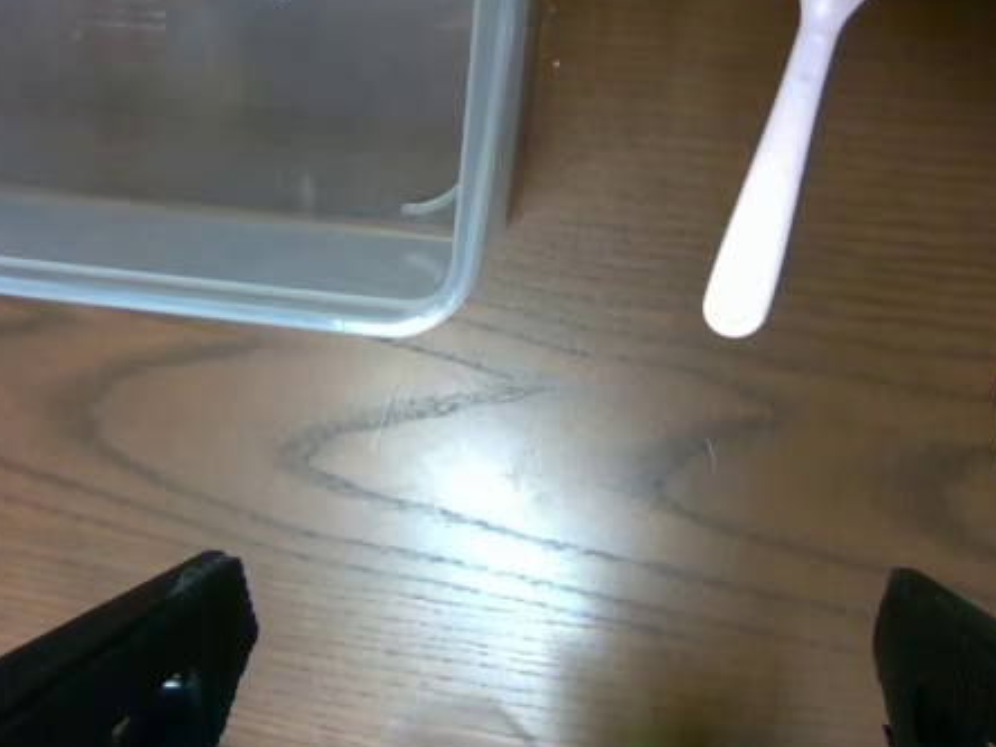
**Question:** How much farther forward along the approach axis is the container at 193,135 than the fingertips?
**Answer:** 19.5 cm

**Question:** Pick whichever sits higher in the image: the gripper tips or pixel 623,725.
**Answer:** The gripper tips

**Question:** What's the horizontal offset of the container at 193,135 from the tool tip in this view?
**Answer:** Left 13.0 cm

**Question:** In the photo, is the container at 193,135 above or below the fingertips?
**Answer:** Above

